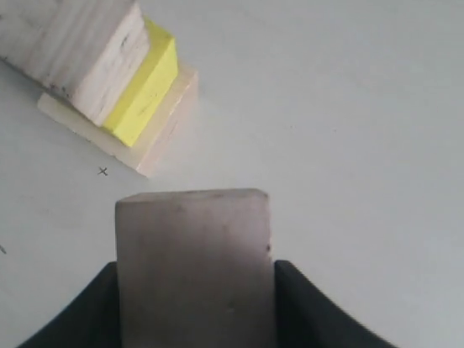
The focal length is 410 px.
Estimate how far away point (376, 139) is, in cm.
35.6
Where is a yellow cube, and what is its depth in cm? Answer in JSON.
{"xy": [150, 83], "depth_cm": 23.1}
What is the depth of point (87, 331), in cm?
8.1
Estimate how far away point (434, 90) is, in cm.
35.7
